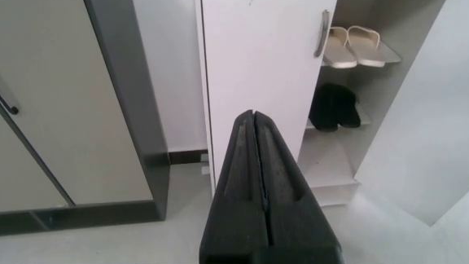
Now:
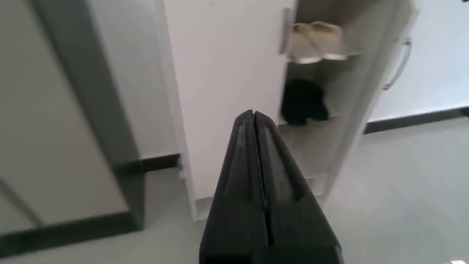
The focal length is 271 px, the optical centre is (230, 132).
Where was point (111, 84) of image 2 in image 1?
[146, 77]
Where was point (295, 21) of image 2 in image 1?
[333, 25]
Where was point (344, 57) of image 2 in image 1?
[380, 64]
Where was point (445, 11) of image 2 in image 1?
out of view
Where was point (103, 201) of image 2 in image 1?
[130, 189]
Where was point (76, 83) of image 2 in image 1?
[117, 75]
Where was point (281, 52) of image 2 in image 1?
[316, 55]
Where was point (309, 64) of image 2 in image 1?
[343, 69]
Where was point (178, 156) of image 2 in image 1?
[205, 151]
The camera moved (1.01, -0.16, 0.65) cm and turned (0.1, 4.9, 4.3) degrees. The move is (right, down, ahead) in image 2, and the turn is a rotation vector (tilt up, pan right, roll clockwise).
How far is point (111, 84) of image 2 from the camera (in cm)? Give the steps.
In image 1: (146, 77)
Lens distortion: small
Without the rotation = (146, 77) rotated by (-0.1, -4.9, -4.3) degrees = (116, 83)
Shift in x = 116 - 111 = 5 px, too small to triangulate
Depth ≈ 72.0 cm
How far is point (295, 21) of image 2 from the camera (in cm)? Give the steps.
In image 1: (333, 25)
Lens distortion: small
Without the rotation = (333, 25) rotated by (-0.1, -4.9, -4.3) degrees = (299, 22)
Shift in x = 299 - 295 = 4 px, too small to triangulate
Depth ≈ 76.3 cm
